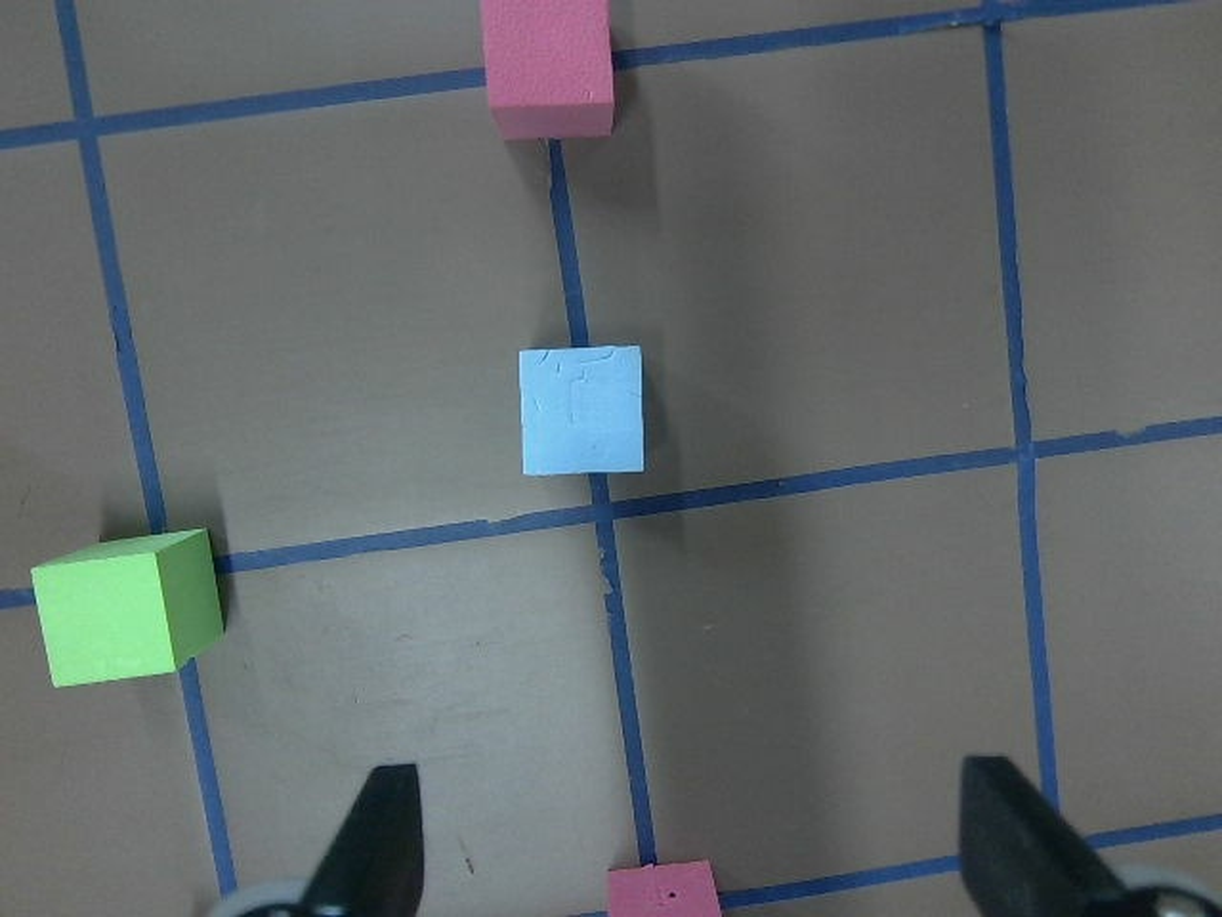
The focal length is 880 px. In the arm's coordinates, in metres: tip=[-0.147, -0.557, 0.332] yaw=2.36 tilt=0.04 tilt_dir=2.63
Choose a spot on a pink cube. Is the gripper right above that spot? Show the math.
Pink cube: pixel (545, 46)
Where the gripper would land: (617, 507)
Error right in the picture ≈ -0.035 m
Error up in the picture ≈ 0.226 m
Picture right, in the arm's axes = (cos(yaw), sin(yaw)) = (cos(2.36), sin(2.36)) = (-0.710, 0.704)
Picture up, in the arm's axes = (-sin(yaw), cos(yaw)) = (-0.704, -0.710)
Move = error right × picture right + error up × picture up = -0.035 × (-0.710, 0.704) + 0.226 × (-0.704, -0.710) = (-0.134, -0.185) m
Goal = tip + move = (-0.147, -0.557) + (-0.134, -0.185) = (-0.281, -0.742) m
Distance to move = √((-0.134)² + (-0.185)²) = 0.228 m
Lined up (within 0.02 m)? 0.228 ≥ 0.02, so no
